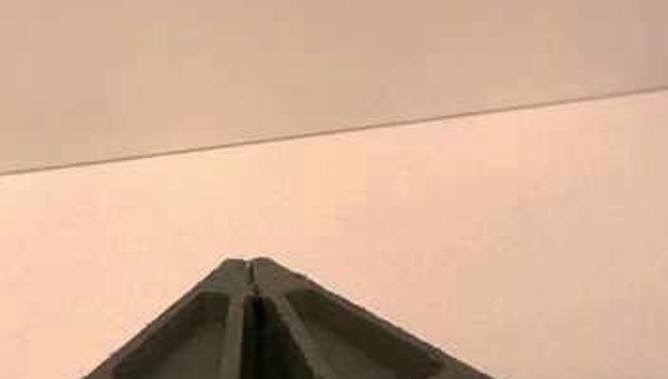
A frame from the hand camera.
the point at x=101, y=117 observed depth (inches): 24.9
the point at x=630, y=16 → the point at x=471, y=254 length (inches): 9.6
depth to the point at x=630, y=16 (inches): 27.1
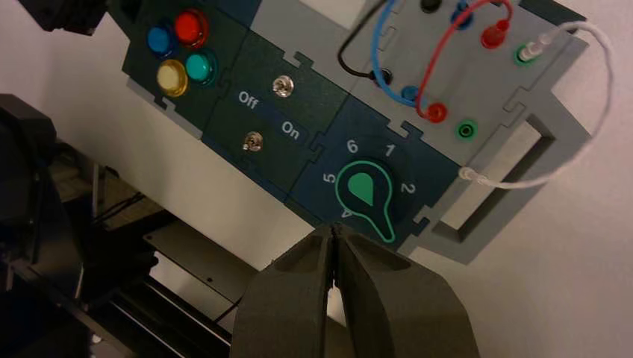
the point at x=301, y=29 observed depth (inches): 9.6
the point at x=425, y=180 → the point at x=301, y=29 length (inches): 5.9
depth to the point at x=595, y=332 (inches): 11.0
